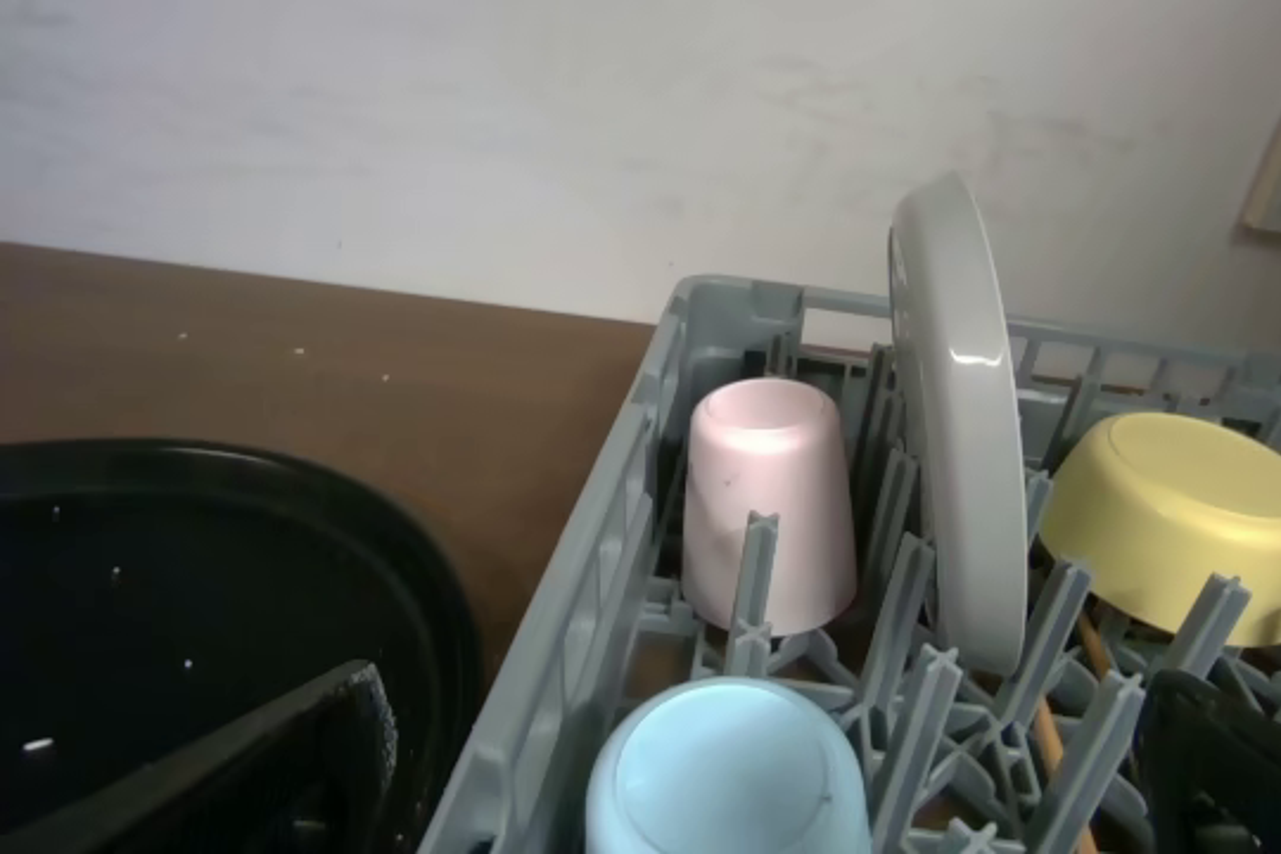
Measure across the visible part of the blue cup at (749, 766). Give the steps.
Physical span ~ 5.5 cm
Edge pixels: (596, 766), (857, 766)
Apparent span = 857 - 596 = 261 px
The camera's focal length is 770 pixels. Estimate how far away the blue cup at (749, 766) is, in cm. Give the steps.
Depth = focal length * physical span / apparent span = 770 * 5.5 / 261 = 16.2 cm
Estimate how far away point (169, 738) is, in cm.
25.8
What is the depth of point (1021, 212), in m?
0.566
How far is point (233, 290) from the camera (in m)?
0.582
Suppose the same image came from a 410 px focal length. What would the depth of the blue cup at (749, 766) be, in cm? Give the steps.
Depth = focal length * physical span / apparent span = 410 * 5.5 / 261 = 8.6 cm
